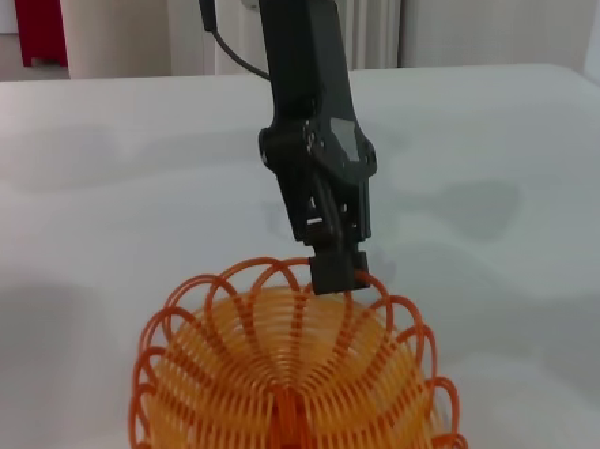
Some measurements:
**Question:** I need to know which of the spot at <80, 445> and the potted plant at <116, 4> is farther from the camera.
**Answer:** The potted plant at <116, 4> is more distant.

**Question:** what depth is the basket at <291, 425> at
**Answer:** About 35.9 centimetres from the camera.

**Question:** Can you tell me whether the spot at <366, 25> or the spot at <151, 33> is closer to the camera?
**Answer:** The spot at <366, 25>, it seems.

